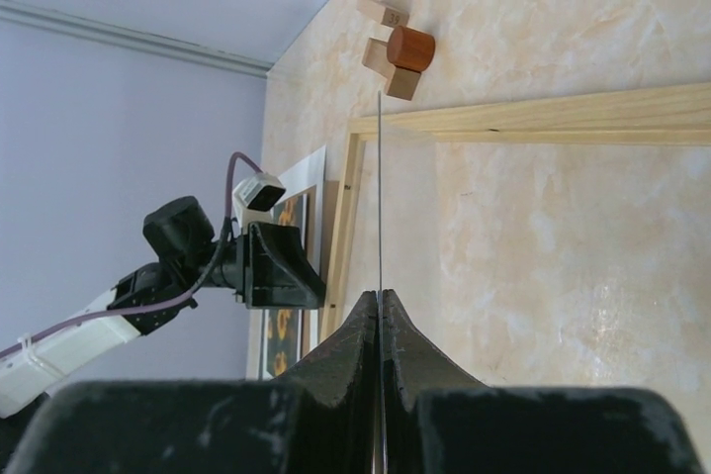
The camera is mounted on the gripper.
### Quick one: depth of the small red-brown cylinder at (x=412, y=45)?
Approximately 33.6 centimetres.

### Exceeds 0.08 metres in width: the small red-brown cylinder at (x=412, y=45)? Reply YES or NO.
NO.

